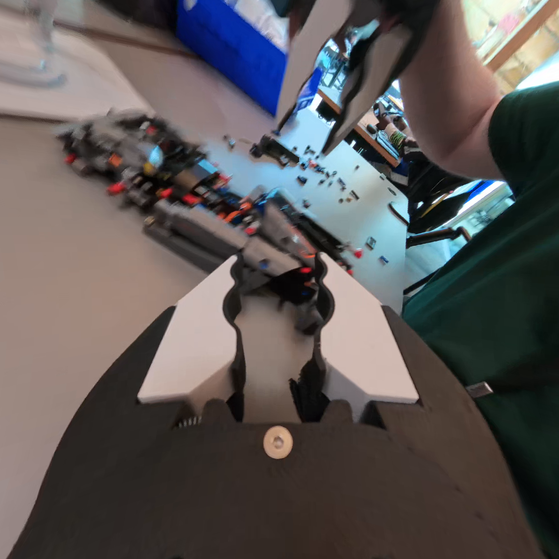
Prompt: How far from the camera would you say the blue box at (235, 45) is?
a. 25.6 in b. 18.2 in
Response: b

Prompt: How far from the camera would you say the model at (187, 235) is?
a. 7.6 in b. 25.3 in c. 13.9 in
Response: a

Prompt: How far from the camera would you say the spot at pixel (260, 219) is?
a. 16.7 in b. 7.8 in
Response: b

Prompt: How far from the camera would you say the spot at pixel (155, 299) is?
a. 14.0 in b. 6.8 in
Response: b

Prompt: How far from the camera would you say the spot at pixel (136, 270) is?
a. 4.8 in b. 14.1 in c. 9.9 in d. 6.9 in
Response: d

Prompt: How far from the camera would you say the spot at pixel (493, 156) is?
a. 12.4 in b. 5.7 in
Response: a

